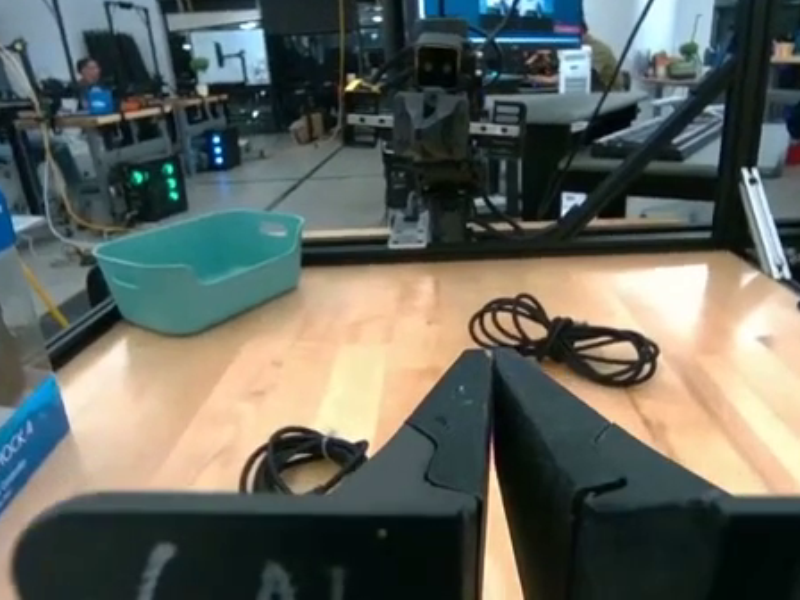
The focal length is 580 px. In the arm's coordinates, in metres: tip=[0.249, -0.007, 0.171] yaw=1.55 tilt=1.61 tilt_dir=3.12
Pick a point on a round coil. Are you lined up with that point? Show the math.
Round coil: pixel (302, 458)
Where the gripper would land if lowered vertically: below the picture
Gap right in the picture ≈ -0.104 m
Gap up in the picture ≈ 0.221 m
Picture right, in the arm's axes = (cos(yaw), sin(yaw)) = (cos(1.55), sin(1.55)) = (0.021, 1.000)
Picture up, in the arm's axes = (-sin(yaw), cos(yaw)) = (-1.000, 0.021)
Move = gap right * picture right + gap up * picture up = -0.104 * (0.021, 1.000) + 0.221 * (-1.000, 0.021) = (-0.223, -0.099) m
Goal = tip + move = (0.249, -0.007) + (-0.223, -0.099) = (0.026, -0.106) m
Distance to move = sqrt((-0.223)^2 + (-0.099)^2) = 0.244 m
Lined up (within 0.02 m)? 0.244 >= 0.02, so no
